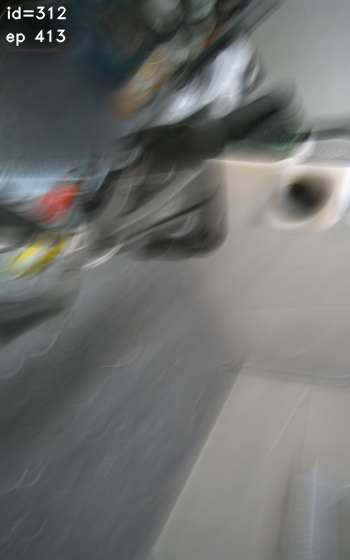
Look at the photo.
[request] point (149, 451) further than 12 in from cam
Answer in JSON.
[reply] {"answer": true}
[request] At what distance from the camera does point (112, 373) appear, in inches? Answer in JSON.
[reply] {"answer_in": 17.6}
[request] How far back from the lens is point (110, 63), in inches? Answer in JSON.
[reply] {"answer_in": 21.4}
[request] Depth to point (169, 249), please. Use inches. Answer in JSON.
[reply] {"answer_in": 7.4}
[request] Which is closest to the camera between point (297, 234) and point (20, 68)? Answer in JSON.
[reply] {"answer": "point (20, 68)"}
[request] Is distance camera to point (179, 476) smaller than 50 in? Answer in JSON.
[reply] {"answer": true}
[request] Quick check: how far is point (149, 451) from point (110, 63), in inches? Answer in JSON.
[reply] {"answer_in": 40.2}
